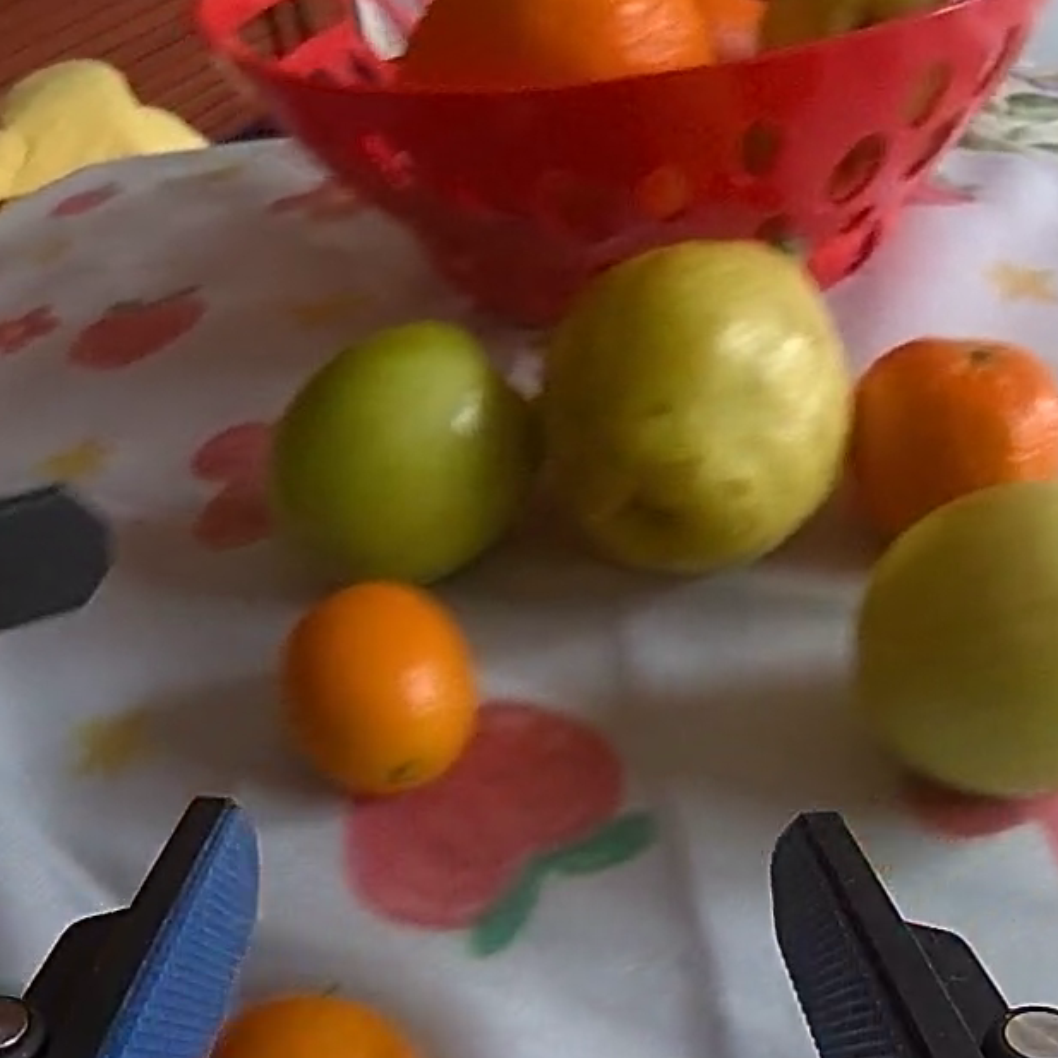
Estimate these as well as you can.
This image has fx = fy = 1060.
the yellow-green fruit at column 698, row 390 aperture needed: 2.2 inches
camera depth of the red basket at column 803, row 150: 8.0 inches
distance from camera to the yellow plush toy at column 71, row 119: 27.2 inches
